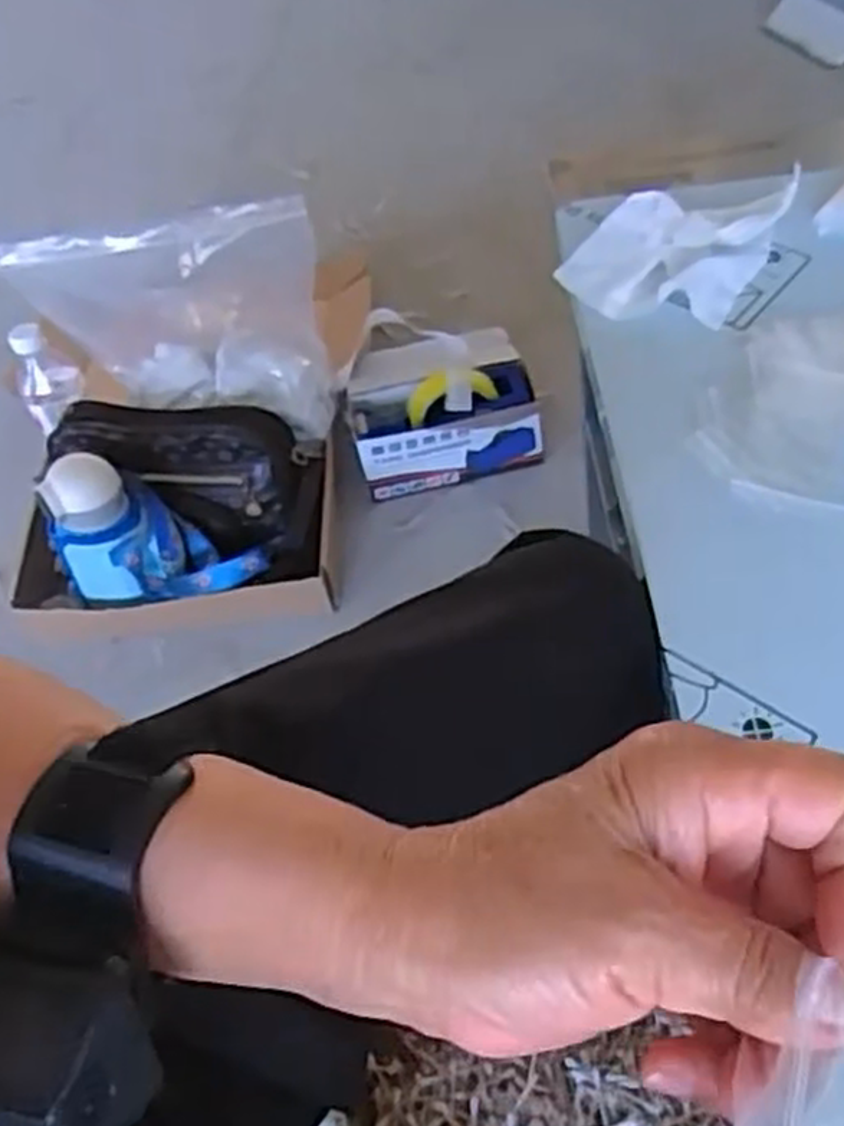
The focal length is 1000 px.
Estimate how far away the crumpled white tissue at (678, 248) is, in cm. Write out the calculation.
Opposite edges: (554, 277), (799, 166)
Real size ~ 17.7 cm
Size in the image = sqrt((799 - 554)**2 + (277 - 166)**2) = 269 px
Depth = focal length * real size / size in the image = 1000 * 17.7 / 269 = 65.8 cm
